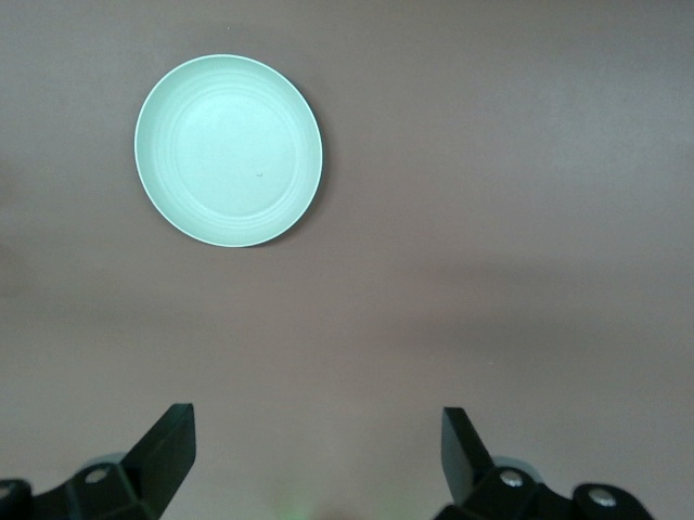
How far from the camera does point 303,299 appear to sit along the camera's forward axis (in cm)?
57.8

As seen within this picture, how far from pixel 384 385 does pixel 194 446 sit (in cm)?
48.1

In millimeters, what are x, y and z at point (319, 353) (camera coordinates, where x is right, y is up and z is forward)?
(-43, -131, 597)

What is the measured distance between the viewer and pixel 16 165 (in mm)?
533

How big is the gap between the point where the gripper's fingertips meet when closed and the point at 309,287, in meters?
0.413

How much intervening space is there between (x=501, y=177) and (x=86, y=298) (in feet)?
1.916

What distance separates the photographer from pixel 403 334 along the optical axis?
0.591 metres

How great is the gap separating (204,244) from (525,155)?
43.4 centimetres

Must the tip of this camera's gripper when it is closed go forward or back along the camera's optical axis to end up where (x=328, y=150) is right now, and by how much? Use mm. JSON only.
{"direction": "forward", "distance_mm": 368}

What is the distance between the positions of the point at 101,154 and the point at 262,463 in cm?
49.5

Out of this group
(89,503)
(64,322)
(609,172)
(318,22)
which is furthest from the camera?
(64,322)

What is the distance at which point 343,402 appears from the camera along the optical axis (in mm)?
617

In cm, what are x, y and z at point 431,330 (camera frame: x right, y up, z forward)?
(11.4, -9.8, 59.0)

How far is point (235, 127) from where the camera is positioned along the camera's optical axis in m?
0.520

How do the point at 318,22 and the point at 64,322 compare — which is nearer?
the point at 318,22

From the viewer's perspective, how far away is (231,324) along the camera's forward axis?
586 mm

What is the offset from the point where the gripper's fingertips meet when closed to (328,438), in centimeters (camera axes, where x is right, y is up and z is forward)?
(-2.2, -20.7, 46.7)

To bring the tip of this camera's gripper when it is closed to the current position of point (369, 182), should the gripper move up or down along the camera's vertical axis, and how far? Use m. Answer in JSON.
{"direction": "up", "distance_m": 0.162}

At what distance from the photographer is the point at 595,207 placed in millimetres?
551

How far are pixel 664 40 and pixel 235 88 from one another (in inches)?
20.50

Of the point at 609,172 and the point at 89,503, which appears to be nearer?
the point at 89,503

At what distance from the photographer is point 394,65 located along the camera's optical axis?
50.8cm

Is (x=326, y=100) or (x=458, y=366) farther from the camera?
(x=458, y=366)

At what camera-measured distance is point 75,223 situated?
1.808 feet

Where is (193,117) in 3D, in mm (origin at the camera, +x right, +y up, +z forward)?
(-193, 178, 516)

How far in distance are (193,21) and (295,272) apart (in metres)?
0.330

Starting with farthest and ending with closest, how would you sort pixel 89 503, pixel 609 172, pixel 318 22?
1. pixel 609 172
2. pixel 318 22
3. pixel 89 503
